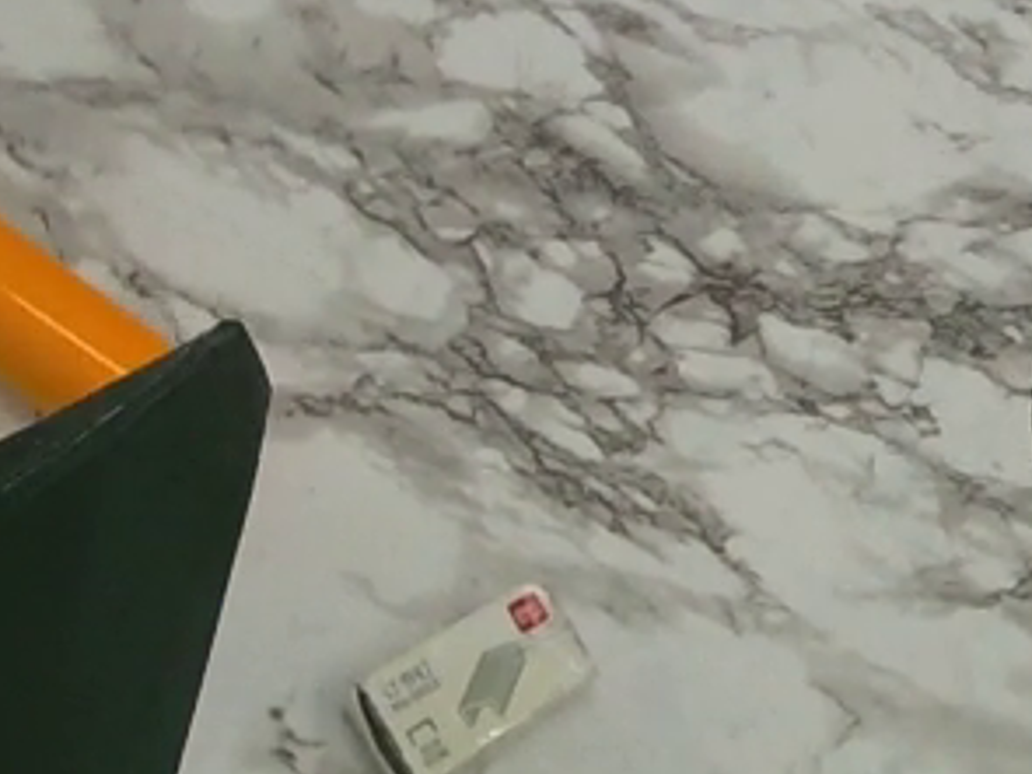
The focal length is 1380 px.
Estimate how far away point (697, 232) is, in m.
0.465
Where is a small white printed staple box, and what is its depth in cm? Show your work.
Position in the image: (509, 660)
Endpoints: (372, 747), (573, 627)
Size in the image = √((573 - 372)² + (747 - 627)²) = 234 px
Physical size ≈ 5.7 cm
Depth = focal length × physical size / size in the image = 1380 × 5.7 / 234 = 33.6 cm
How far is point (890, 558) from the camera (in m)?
0.420
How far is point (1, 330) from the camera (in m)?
0.337
